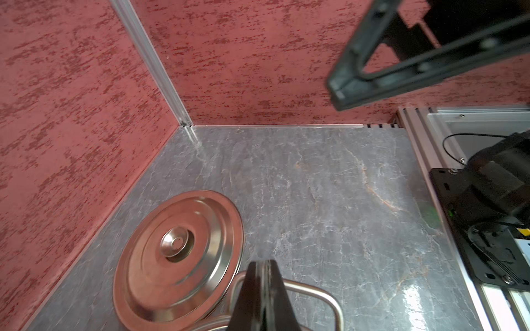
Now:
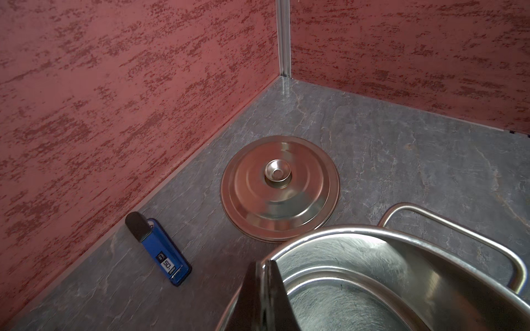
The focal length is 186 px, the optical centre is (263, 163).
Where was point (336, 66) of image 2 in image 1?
[226, 105]
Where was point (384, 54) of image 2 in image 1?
[259, 87]
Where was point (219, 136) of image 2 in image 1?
[111, 219]
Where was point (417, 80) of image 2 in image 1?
[293, 102]
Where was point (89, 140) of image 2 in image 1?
out of view
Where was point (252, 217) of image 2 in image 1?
[152, 314]
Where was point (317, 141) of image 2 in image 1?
[219, 187]
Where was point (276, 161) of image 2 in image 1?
[174, 229]
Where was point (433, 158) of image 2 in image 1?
[317, 169]
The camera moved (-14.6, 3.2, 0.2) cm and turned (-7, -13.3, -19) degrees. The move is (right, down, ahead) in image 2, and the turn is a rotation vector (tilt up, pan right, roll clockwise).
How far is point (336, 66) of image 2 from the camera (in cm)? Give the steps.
Match in image 1: (226, 105)
Lens distortion: small, but non-square pixels can throw off triangulation
Depth by eye ≈ 63.5 cm
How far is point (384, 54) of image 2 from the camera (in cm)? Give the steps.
Match in image 1: (259, 87)
Lens distortion: small, but non-square pixels can throw off triangulation
Depth by eye ≈ 53.3 cm
